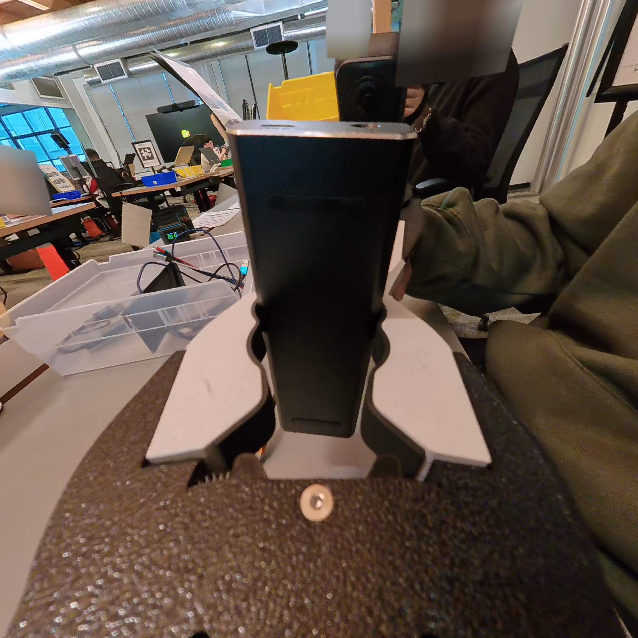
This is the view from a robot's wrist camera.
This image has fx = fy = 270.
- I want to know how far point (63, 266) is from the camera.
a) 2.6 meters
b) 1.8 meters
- a) 2.6 meters
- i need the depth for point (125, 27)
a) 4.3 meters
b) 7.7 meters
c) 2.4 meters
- a) 4.3 meters
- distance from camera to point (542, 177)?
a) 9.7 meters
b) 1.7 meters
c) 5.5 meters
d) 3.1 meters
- d) 3.1 meters
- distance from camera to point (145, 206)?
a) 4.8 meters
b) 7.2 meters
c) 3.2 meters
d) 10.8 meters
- c) 3.2 meters
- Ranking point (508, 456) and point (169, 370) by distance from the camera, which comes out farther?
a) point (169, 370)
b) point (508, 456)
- a) point (169, 370)
